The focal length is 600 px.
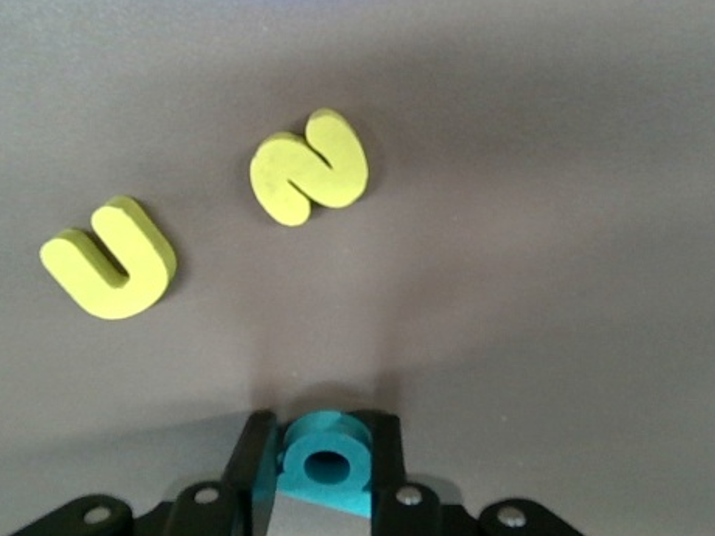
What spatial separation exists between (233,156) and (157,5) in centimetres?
3.4

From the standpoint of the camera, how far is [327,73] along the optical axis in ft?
0.417

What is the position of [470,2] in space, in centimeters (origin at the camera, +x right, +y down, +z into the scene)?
(2.4, -5.6, 12.2)

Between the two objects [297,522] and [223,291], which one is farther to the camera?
[297,522]

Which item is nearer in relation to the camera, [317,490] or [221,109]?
[221,109]

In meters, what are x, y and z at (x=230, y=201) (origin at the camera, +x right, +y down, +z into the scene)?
(-0.029, -0.015, 0.138)

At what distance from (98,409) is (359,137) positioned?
98 mm

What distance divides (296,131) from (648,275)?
0.093 meters

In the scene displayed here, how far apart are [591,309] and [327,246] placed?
6.8cm

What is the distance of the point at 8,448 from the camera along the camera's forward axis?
0.533ft

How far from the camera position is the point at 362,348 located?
0.154 meters

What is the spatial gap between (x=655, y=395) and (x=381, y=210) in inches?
3.58

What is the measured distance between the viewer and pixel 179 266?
0.471 ft

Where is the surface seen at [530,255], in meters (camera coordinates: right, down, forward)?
(0.042, -0.003, 0.145)

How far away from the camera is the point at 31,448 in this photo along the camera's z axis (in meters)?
0.163

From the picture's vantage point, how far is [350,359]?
155 mm

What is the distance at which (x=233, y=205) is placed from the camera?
13.8 cm

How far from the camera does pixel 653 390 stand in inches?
6.34

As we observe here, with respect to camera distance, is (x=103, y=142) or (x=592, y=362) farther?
(x=592, y=362)

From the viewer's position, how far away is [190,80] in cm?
12.7

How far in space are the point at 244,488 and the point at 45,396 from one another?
6.5cm
